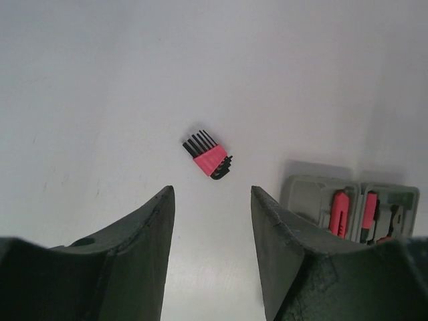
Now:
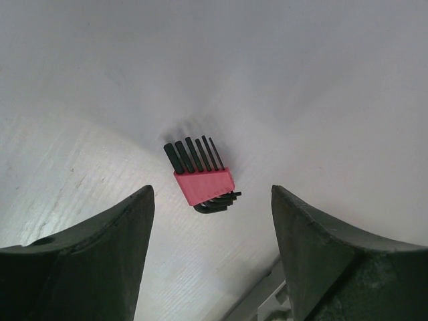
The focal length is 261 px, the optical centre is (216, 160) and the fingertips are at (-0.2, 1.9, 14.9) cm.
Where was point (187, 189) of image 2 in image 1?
[203, 165]
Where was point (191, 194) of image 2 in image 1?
[206, 167]
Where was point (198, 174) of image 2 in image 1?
[205, 152]
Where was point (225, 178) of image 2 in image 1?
[220, 150]
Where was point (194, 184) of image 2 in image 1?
[205, 159]
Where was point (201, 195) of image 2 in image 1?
[212, 166]
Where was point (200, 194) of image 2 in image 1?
[211, 166]
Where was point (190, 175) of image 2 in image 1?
[201, 155]
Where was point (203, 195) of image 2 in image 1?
[212, 164]
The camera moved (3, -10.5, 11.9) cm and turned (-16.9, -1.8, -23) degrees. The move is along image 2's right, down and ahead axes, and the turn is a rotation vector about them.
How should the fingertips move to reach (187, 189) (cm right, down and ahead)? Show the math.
In image 1: (203, 165)
Lens distortion: small
Without the rotation = (203, 165) rotated by (16.9, 1.8, 23) degrees = (225, 84)
Parallax in y = 84 - 189 = -105 px
Pixels from centre = 84 - 160 = -76 px
Depth = (focal length · move down - pixels from centre · move ahead) / parallax = (261 · (-10.5) - (-76) · 11.9) / (-105) = (-2740.5 - (-904.4)) / (-105) = -1836.1 / (-105) = 17.5 cm
Right of the camera = (x - centre x) · depth / focal length = (187 - 216) · 17.5 / 261 = -1.9 cm
Down from the camera = (y - centre y) · depth / focal length = (189 - 160) · 17.5 / 261 = 1.9 cm
Offset = (right, down, depth) - fingertips = (-1.9, 1.9, 17.5) - (-0.2, 1.9, 14.9) = (-1.7, 0.0, 2.6) cm
If I closed now, would that point be between the fingertips? no
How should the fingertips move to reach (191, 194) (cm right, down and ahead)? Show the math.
In image 1: (206, 167)
Lens distortion: small
Without the rotation = (206, 167) rotated by (16.9, 1.8, 23) degrees = (228, 87)
Parallax in y = 87 - 194 = -107 px
Pixels from centre = 87 - 160 = -73 px
Depth = (focal length · move down - pixels from centre · move ahead) / parallax = (261 · (-10.5) - (-73) · 11.9) / (-107) = (-2740.5 - (-868.7)) / (-107) = -1871.8 / (-107) = 17.5 cm
Right of the camera = (x - centre x) · depth / focal length = (191 - 216) · 17.5 / 261 = -1.7 cm
Down from the camera = (y - centre y) · depth / focal length = (194 - 160) · 17.5 / 261 = 2.3 cm
Offset = (right, down, depth) - fingertips = (-1.7, 2.3, 17.5) - (-0.2, 1.9, 14.9) = (-1.5, 0.4, 2.6) cm
If I closed now, would that point be between the fingertips? no
